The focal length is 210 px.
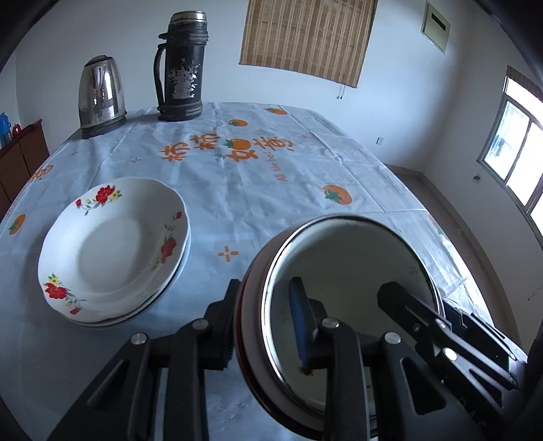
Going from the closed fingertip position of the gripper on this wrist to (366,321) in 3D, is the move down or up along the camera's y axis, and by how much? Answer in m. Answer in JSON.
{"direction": "down", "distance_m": 0.028}

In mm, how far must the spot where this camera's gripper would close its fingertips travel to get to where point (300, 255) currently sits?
38

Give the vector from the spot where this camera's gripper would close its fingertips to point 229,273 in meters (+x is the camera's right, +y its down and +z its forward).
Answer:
(-0.035, 0.007, 0.070)

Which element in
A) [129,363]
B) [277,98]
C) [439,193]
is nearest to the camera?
[129,363]

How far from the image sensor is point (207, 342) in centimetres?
6.9

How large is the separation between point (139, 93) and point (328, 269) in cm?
198.9

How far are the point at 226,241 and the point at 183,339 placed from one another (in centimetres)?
16.6

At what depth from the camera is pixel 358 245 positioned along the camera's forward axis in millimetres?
113

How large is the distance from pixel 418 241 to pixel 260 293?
1.116 ft

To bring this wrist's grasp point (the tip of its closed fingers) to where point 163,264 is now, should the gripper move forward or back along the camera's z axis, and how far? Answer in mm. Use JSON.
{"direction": "forward", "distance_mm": 24}

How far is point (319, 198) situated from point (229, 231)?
15.5 centimetres

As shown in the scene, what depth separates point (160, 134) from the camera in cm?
40.5

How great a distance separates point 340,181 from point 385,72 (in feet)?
7.489

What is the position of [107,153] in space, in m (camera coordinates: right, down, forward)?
(-0.343, -0.170, 0.330)

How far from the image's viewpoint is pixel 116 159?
1.038 feet

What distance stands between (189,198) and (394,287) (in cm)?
25.4

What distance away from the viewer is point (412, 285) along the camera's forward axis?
10.4 centimetres

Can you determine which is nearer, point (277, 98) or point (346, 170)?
point (346, 170)

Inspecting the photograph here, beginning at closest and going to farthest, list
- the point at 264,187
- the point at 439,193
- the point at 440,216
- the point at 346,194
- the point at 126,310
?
the point at 126,310 < the point at 264,187 < the point at 346,194 < the point at 440,216 < the point at 439,193

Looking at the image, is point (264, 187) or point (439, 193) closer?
point (264, 187)

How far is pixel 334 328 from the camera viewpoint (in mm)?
74

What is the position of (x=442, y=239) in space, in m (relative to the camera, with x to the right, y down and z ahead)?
(0.360, 0.015, 0.308)

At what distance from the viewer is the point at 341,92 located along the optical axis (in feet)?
5.374

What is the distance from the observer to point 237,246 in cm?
22.6

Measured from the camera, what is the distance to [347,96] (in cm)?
167.9

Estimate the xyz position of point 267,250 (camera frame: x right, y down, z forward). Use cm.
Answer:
(0.1, 0.8, 9.3)

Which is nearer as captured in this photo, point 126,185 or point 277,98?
point 126,185
